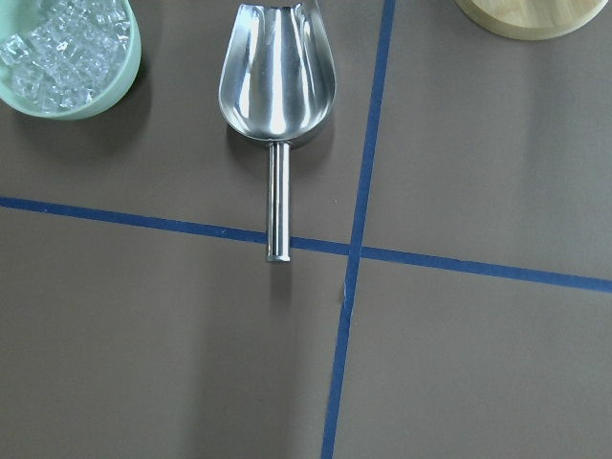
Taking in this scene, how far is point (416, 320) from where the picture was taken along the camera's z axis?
376mm

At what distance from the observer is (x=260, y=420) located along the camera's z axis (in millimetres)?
379

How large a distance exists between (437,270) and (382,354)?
8.5 centimetres

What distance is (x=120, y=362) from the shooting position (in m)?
0.393

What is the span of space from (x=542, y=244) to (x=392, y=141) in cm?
15.4

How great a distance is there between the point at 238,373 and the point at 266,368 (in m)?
0.025

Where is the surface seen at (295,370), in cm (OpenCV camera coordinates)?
(-1.0, 12.3, 38.0)

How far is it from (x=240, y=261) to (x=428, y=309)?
16.8cm

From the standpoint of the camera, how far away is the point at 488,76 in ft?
1.277

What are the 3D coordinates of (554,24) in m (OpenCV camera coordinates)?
(0.211, -0.175, 0.377)

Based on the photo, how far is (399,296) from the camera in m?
0.379

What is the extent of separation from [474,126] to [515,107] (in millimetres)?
39

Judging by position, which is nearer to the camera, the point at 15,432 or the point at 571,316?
the point at 571,316

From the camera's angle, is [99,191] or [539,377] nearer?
[539,377]

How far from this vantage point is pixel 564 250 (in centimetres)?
37.2

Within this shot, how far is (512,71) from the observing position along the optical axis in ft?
1.273

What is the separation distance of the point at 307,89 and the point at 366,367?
0.793ft

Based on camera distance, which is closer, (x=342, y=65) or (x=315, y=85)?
(x=315, y=85)

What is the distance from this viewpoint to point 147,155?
0.407m

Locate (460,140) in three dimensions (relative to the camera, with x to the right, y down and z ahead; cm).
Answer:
(13.4, -7.7, 38.6)

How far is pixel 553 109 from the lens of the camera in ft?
1.255
